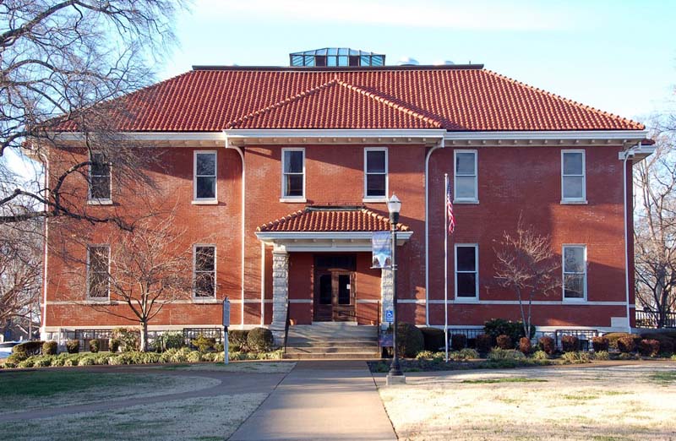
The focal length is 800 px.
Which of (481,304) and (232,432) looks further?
(481,304)

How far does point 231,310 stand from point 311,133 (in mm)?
7525

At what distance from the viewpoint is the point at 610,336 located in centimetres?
2819

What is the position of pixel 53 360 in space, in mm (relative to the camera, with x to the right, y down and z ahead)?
(-9417, 4631, 26391)

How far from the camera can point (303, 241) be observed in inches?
1118

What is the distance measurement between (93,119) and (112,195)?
3.44 metres

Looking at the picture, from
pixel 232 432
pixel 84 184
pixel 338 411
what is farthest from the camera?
pixel 84 184

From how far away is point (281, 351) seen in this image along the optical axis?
26.7m

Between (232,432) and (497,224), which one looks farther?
(497,224)

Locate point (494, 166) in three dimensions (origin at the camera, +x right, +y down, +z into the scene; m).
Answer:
(6.20, -2.12, 31.53)

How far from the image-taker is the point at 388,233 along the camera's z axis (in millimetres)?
20188

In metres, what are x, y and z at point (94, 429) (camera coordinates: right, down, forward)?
(-3.86, 3.31, 12.61)

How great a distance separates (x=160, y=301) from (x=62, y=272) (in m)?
3.78

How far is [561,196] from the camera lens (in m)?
31.3

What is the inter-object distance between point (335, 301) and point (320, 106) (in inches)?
304

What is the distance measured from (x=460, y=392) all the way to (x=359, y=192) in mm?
14604

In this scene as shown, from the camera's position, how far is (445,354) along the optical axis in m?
25.7

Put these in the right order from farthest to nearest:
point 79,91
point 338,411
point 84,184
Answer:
point 84,184
point 79,91
point 338,411

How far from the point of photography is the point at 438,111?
32.8m

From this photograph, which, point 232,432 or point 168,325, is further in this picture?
point 168,325

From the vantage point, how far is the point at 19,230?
60.1ft

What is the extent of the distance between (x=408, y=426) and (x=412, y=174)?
18.7 metres

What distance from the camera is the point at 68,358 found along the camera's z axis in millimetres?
26266
